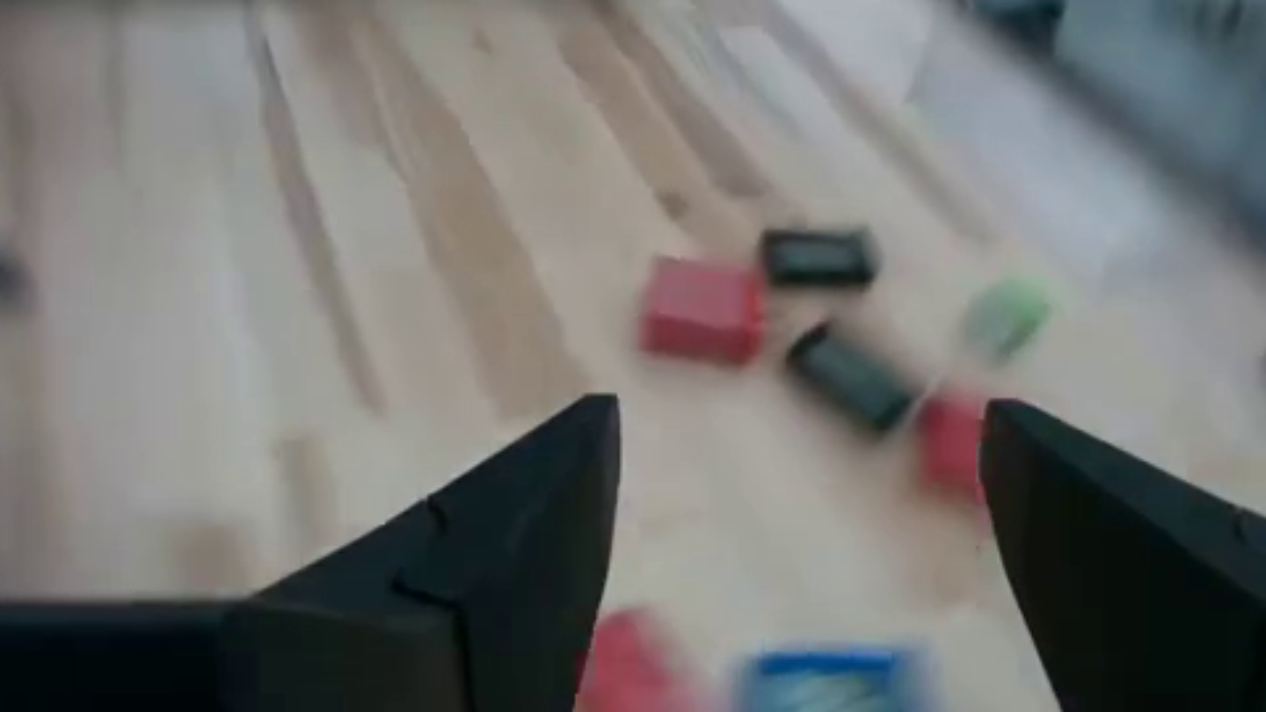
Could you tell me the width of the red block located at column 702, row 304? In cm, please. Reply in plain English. Side to side, the width of the red block located at column 702, row 304 is about 5.7 centimetres.
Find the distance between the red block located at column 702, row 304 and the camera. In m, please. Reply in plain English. From the viewpoint of this photo, the red block located at column 702, row 304 is 0.417 metres away.
